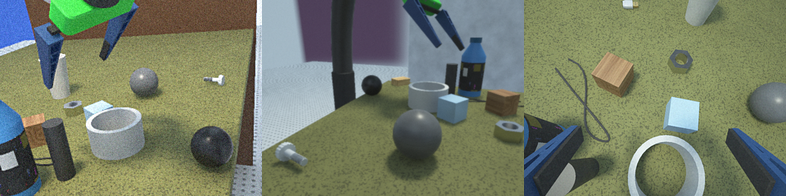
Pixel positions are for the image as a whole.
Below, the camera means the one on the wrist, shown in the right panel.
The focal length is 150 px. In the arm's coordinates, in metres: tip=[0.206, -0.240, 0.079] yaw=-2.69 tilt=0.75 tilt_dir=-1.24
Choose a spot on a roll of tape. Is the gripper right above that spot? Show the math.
Roll of tape: pixel (690, 160)
Going straight down, the gripper lands at: (646, 141)
Offset right in the image: about 0.060 m
Offset up in the image: about -0.023 m
Image right, in the arm's axes = (cos(yaw), sin(yaw)) = (cos(-2.69), sin(-2.69)) = (-0.900, -0.436)
Image up, in the arm's axes = (-sin(yaw), cos(yaw)) = (0.436, -0.900)
Move = offset right * image right + offset up * image up = 0.060 * (-0.900, -0.436) + (-0.023) * (0.436, -0.900) = (-0.064, -0.005) m
Target = tip + move = (0.206, -0.240) + (-0.064, -0.005) = (0.142, -0.245) m
Length of the move = sqrt((-0.064)^2 + (-0.005)^2) = 0.064 m
Lined up (within 0.02 m)? 0.064 >= 0.02, so no
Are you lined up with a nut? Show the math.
Nut: pixel (682, 58)
Going straight down, the gripper lands at: (646, 141)
Offset right in the image: about 0.065 m
Offset up in the image: about 0.157 m
Image right, in the arm's axes = (cos(yaw), sin(yaw)) = (cos(-2.69), sin(-2.69)) = (-0.900, -0.436)
Image up, in the arm's axes = (-sin(yaw), cos(yaw)) = (0.436, -0.900)
Move = offset right * image right + offset up * image up = 0.065 * (-0.900, -0.436) + 0.157 * (0.436, -0.900) = (0.010, -0.170) m
Target = tip + move = (0.206, -0.240) + (0.010, -0.170) = (0.216, -0.410) m
Length of the move = sqrt(0.010^2 + (-0.170)^2) = 0.170 m
Lined up (within 0.02 m)? 0.170 >= 0.02, so no
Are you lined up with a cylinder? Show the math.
Cylinder: pixel (574, 176)
Going straight down, the gripper lands at: (646, 141)
Offset right in the image: about -0.064 m
Offset up in the image: about -0.033 m
Image right, in the arm's axes = (cos(yaw), sin(yaw)) = (cos(-2.69), sin(-2.69)) = (-0.900, -0.436)
Image up, in the arm's axes = (-sin(yaw), cos(yaw)) = (0.436, -0.900)
Move = offset right * image right + offset up * image up = -0.064 * (-0.900, -0.436) + (-0.033) * (0.436, -0.900) = (0.043, 0.058) m
Target = tip + move = (0.206, -0.240) + (0.043, 0.058) = (0.249, -0.182) m
Length of the move = sqrt(0.043^2 + 0.058^2) = 0.072 m
Lined up (within 0.02 m)? 0.072 >= 0.02, so no
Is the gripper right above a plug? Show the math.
Plug: pixel (629, 4)
Going straight down, the gripper lands at: (646, 141)
Offset right in the image: about -0.044 m
Offset up in the image: about 0.279 m
Image right, in the arm's axes = (cos(yaw), sin(yaw)) = (cos(-2.69), sin(-2.69)) = (-0.900, -0.436)
Image up, in the arm's axes = (-sin(yaw), cos(yaw)) = (0.436, -0.900)
Move = offset right * image right + offset up * image up = -0.044 * (-0.900, -0.436) + 0.279 * (0.436, -0.900) = (0.161, -0.232) m
Target = tip + move = (0.206, -0.240) + (0.161, -0.232) = (0.367, -0.472) m
Length of the move = sqrt(0.161^2 + (-0.232)^2) = 0.282 m
Lined up (within 0.02 m)? 0.282 >= 0.02, so no
